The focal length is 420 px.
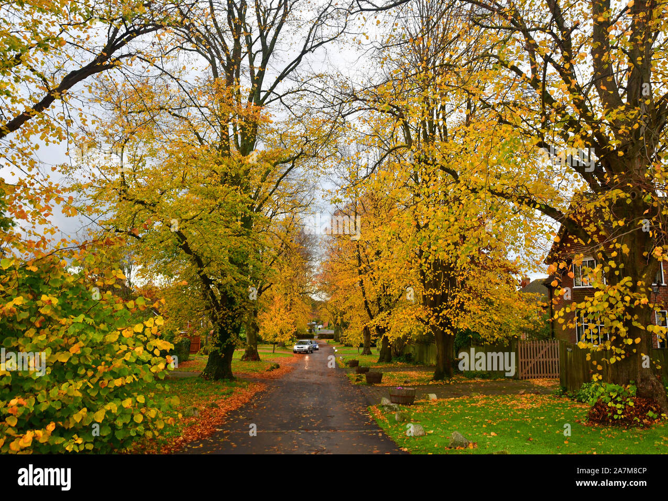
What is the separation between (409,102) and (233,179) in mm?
9602

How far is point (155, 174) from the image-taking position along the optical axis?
47.8 ft

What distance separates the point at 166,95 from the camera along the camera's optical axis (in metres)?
15.1

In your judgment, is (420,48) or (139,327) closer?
(139,327)

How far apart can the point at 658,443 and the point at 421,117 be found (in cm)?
921

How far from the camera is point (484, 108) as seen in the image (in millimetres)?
11745

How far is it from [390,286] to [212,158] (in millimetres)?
10929

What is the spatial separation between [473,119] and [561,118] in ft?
18.0

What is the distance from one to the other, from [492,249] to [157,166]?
13.7 m

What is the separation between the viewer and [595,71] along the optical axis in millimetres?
9565

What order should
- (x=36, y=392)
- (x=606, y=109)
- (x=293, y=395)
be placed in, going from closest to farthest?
(x=36, y=392)
(x=606, y=109)
(x=293, y=395)

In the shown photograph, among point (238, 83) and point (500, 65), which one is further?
point (238, 83)

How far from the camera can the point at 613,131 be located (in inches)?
361

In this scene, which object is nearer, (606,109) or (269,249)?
(606,109)

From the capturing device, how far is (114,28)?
446 inches

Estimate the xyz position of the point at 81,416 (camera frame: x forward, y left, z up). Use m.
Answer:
(4.83, 2.89, -1.91)

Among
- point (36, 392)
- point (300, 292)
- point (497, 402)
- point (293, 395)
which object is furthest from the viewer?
point (300, 292)

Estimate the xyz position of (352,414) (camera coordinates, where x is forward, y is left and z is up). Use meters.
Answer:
(12.65, -0.56, -4.92)

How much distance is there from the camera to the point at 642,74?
897 centimetres

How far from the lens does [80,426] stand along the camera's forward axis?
206 inches

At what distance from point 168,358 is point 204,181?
1135 cm

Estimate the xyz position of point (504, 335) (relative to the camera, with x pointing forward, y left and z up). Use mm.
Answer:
(21257, -8576, -4275)

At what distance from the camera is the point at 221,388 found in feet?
57.3
